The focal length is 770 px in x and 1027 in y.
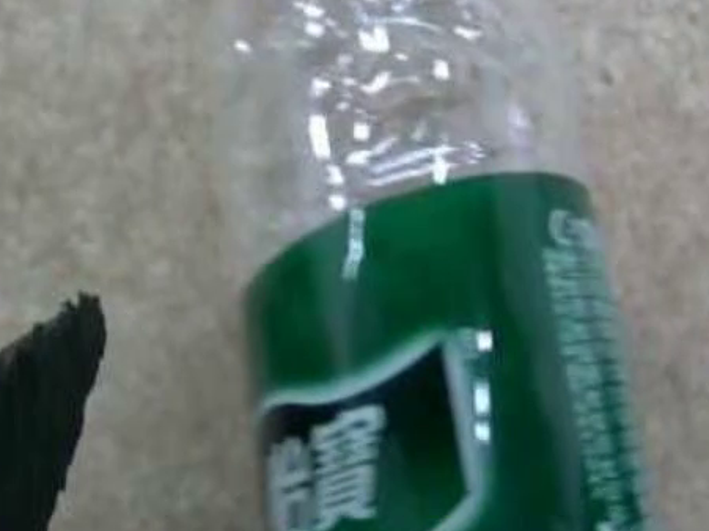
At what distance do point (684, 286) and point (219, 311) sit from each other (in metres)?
0.090

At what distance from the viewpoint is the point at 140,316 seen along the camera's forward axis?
152 millimetres

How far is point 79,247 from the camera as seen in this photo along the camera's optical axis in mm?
155

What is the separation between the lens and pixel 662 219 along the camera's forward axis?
0.485 ft

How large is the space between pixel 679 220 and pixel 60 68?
0.126 m

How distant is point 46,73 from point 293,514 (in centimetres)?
9.8

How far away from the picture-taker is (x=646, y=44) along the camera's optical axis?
0.152m

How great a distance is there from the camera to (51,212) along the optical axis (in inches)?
6.15

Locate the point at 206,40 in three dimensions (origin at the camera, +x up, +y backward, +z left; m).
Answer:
(0.034, -0.158, 0.030)

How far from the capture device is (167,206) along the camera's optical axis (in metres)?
0.155

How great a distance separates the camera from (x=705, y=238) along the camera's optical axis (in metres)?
0.147

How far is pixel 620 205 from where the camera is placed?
0.149 meters

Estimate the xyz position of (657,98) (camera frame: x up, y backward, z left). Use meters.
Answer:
(0.024, -0.151, -0.059)

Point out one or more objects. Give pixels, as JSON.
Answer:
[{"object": "clear bottle", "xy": [431, 424]}]

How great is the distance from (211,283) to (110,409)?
27mm
